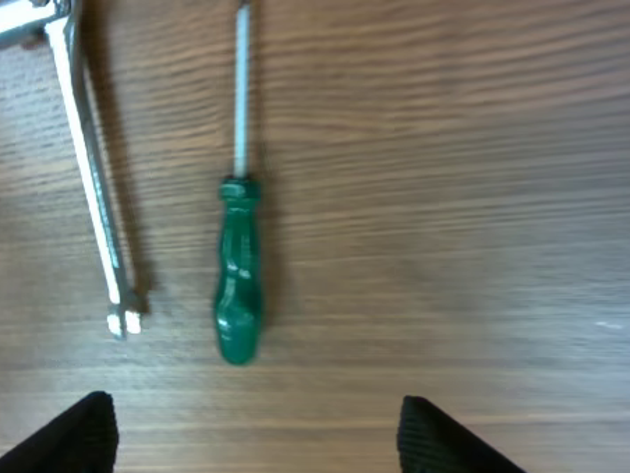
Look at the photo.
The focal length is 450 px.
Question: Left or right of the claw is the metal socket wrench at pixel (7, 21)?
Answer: Left

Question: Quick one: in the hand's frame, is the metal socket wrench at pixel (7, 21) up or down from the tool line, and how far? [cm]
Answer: Up by 7.8 centimeters

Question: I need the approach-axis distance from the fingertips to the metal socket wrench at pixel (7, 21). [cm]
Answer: 8.7 centimeters

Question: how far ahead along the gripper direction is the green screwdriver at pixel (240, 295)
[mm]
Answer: 69 millimeters

